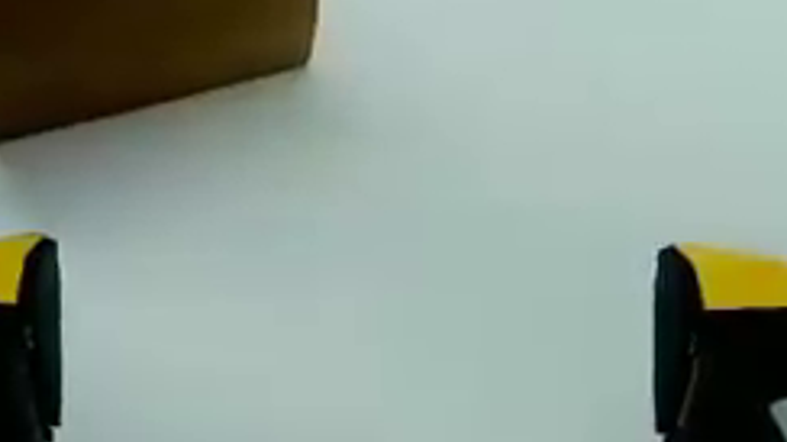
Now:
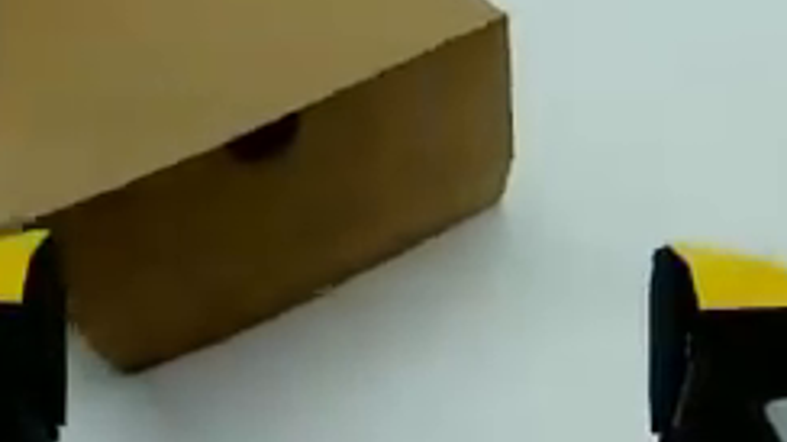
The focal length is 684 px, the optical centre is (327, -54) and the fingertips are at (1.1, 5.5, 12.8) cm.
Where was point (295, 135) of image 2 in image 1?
out of view
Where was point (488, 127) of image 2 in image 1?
out of view
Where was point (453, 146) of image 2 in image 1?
out of view
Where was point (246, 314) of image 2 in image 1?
[94, 104]
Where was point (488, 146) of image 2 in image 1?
[299, 1]
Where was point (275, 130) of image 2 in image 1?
out of view
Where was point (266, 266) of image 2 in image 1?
[112, 58]
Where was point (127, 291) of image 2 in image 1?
out of view
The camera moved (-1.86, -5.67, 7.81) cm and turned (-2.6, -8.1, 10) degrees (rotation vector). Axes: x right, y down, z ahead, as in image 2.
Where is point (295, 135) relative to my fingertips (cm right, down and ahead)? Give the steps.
Same point in image 1: out of view, so can't triangulate
Depth by eye ≈ 17.0 cm
Right of the camera = (x - centre x) × depth / focal length = (295 - 327) × 17.0 / 684 = -0.8 cm
Down from the camera = (y - centre y) × depth / focal length = (135 - (-54)) × 17.0 / 684 = 4.7 cm
Offset = (right, down, depth) - fingertips = (-0.8, 4.7, 17.0) - (1.1, 5.5, 12.8) = (-1.9, -0.8, 4.2) cm
Between the fingers? no
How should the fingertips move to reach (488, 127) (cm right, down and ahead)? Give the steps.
Same point in image 1: out of view, so can't triangulate
Depth by eye ≈ 20.5 cm
Right of the camera ≈ 5.0 cm
Down from the camera ≈ 5.7 cm
Offset = (right, down, depth) - fingertips = (5.0, 5.7, 20.5) - (1.1, 5.5, 12.8) = (3.9, 0.2, 7.7) cm
Between the fingers? no
